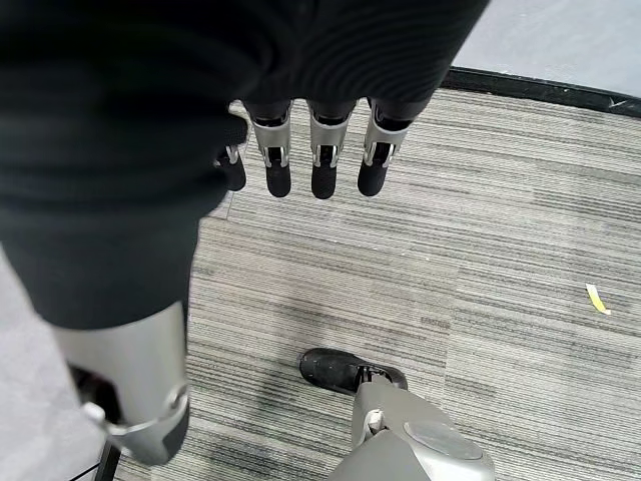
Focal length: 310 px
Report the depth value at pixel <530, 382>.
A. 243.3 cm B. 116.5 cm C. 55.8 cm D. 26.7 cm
C
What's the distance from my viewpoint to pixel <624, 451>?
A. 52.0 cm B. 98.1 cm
A
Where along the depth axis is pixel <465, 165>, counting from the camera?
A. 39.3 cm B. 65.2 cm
B
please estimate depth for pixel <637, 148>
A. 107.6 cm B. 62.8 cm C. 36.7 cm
B
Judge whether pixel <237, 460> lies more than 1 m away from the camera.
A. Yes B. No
B
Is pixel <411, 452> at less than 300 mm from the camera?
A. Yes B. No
A
